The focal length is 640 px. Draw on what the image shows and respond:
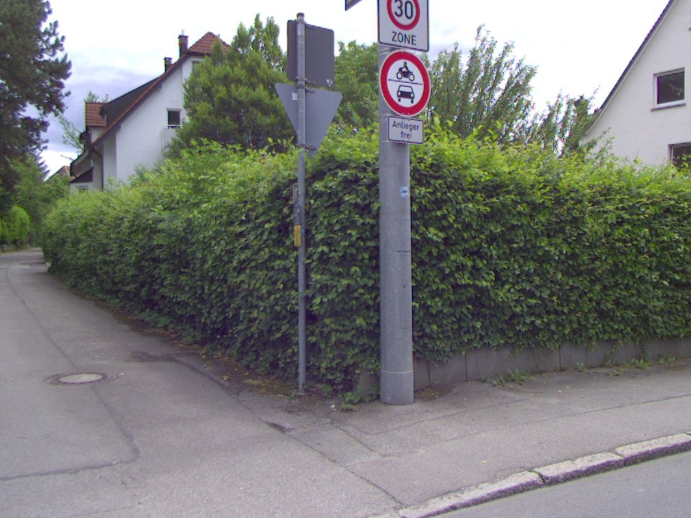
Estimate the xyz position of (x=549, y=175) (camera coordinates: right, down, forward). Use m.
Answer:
(2.40, -0.94, 7.66)

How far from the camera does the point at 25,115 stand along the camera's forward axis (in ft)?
130

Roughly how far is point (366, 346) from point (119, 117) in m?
30.4

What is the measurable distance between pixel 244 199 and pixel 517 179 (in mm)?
3066

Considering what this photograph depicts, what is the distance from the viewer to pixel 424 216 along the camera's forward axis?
653cm

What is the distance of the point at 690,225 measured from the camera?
353 inches

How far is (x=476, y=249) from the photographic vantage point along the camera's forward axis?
693cm

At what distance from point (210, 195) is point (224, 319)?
5.27 feet

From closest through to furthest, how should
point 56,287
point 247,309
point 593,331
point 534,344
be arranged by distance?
1. point 247,309
2. point 534,344
3. point 593,331
4. point 56,287

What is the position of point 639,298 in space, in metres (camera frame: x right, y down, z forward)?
(3.79, 0.49, 8.46)

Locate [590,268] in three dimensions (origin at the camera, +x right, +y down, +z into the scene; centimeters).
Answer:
(293, 11, 782)

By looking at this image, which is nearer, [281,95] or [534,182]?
[281,95]

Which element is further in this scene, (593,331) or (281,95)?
(593,331)

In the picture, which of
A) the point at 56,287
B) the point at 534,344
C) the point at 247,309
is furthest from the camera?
the point at 56,287

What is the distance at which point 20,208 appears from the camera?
53.6 m

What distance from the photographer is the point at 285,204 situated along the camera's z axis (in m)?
6.88

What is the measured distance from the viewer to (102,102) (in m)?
34.1

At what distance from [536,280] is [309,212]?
275cm

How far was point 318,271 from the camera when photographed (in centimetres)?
618

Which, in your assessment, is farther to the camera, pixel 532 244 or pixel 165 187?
pixel 165 187

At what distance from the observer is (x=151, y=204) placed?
35.5 ft

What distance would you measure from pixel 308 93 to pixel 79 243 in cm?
1141

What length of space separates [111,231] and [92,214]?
235 cm
